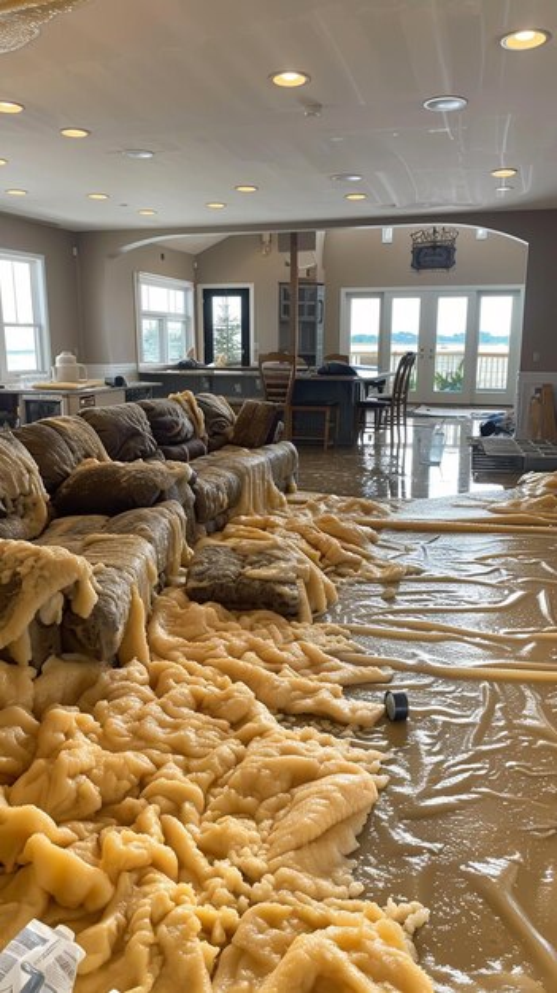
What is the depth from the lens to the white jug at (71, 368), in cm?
685.9
